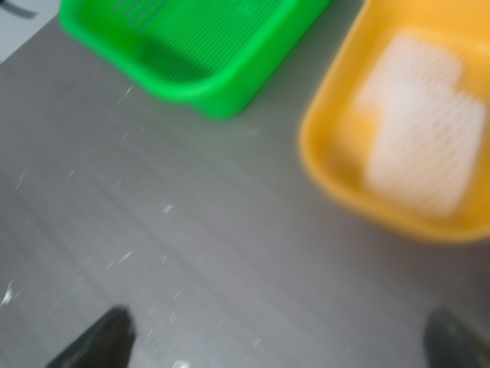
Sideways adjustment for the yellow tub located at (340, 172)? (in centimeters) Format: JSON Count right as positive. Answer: {"right_cm": 5.4}
